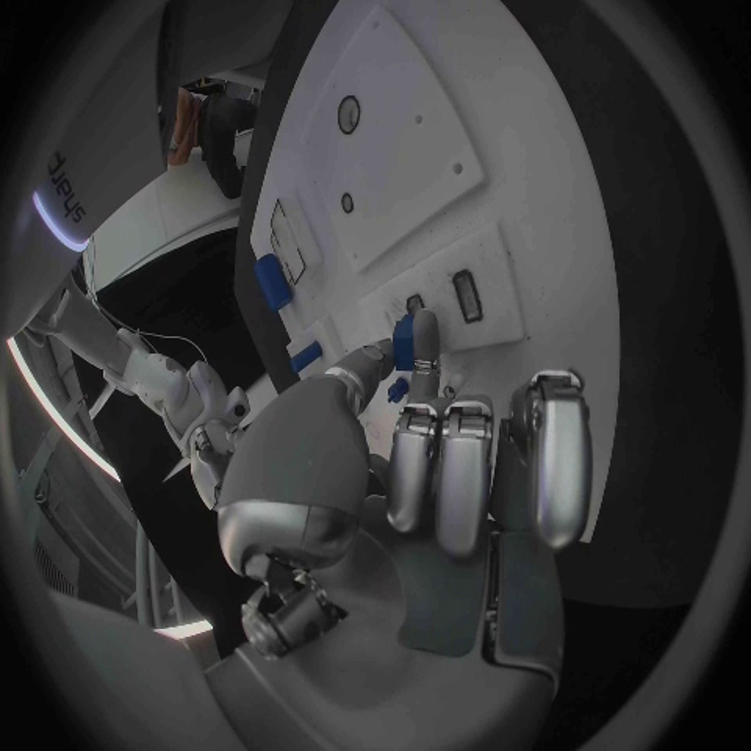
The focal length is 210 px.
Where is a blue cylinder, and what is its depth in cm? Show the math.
Location: (269, 274)
Edge pixels: (262, 256), (283, 305)
Apparent size = √((283 − 262)² + (305 − 256)²) = 53 px
Physical size ≈ 5.9 cm
Distance = focal length × physical size ÷ apparent size = 210 × 5.9 ÷ 53 = 23.4 cm
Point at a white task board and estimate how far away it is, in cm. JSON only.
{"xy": [484, 254], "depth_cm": 8.7}
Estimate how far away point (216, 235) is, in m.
1.246
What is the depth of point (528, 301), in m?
0.088
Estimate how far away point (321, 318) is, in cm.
22.1
